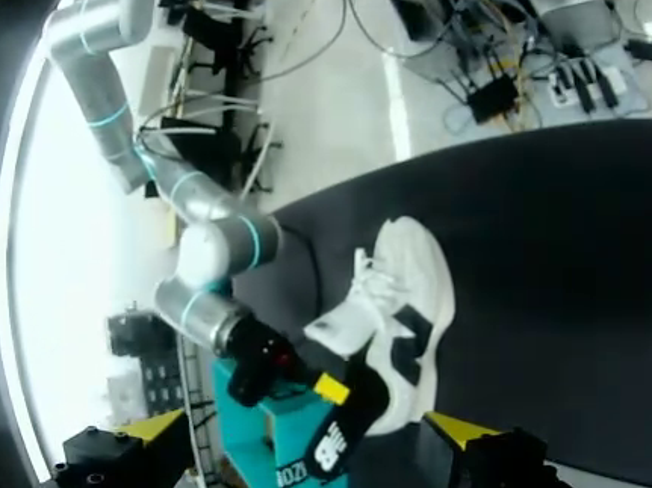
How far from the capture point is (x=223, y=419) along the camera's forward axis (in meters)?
0.768

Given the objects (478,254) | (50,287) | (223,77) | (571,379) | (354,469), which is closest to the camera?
(571,379)

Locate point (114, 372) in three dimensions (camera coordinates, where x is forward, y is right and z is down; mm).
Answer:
(2457, -2097, 1191)

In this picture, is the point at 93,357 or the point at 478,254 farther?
the point at 93,357

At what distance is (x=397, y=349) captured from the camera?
357 millimetres

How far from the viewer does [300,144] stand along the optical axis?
222.2 centimetres

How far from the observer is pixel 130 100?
278.3 cm

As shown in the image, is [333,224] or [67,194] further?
[67,194]

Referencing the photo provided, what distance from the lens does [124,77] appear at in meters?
2.731

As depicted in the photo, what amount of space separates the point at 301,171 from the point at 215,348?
1889 millimetres

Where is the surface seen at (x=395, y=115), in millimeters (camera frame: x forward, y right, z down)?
(1465, 342, -642)

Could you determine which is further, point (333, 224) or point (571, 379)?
point (333, 224)

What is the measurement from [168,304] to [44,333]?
3003mm

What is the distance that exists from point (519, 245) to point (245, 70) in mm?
3655

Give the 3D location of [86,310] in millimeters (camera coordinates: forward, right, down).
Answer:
(2392, -2288, 542)

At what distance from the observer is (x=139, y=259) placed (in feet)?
9.050

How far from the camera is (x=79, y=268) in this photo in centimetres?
239.0

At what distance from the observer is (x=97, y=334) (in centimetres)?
242.1

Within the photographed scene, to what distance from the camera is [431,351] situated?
1.255ft

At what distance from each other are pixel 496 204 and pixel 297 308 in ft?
1.626

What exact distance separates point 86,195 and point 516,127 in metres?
3.346

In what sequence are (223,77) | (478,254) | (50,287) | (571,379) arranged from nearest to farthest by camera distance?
1. (571,379)
2. (478,254)
3. (50,287)
4. (223,77)

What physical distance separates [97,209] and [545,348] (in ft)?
11.058
